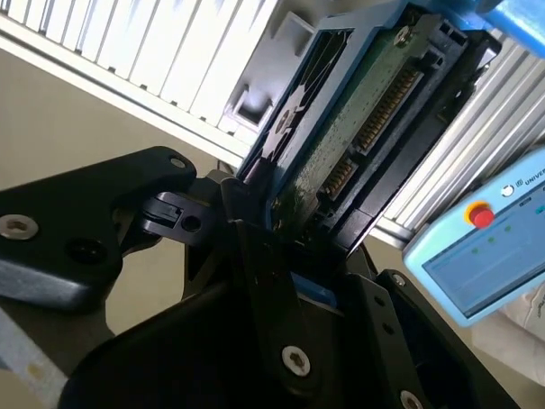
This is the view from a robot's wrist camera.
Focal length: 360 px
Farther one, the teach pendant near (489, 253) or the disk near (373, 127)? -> teach pendant
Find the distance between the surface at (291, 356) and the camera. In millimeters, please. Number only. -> 65
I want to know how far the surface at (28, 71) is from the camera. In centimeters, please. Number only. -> 115.6
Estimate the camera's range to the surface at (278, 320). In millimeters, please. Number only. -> 70
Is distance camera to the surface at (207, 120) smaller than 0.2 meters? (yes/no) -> no
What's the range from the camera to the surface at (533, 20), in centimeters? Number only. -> 7.5
